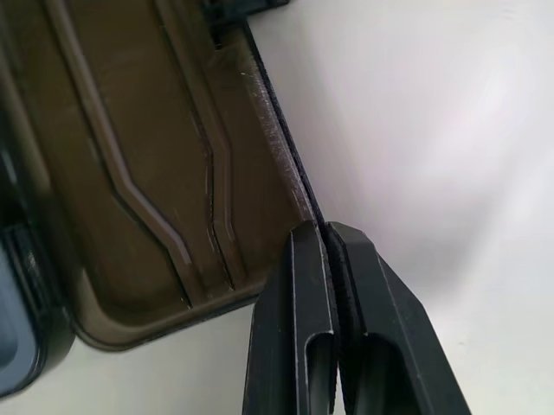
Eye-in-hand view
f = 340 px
Operator: Give the depth of the point at (111, 78) relative to the camera.
A: 4 inches
B: 8 inches
Robot: A
Operator: So how far away from us is the point at (289, 267) in this picture?
A: 4 inches
B: 3 inches
C: 6 inches
D: 10 inches
Robot: B
Operator: Distance of the point at (56, 354) from the lens?
A: 2 inches
B: 12 inches
C: 4 inches
D: 7 inches
Robot: C
Operator: hey which is further back, the point at (338, 232) or the point at (389, 144)
A: the point at (389, 144)
B: the point at (338, 232)
Robot: A
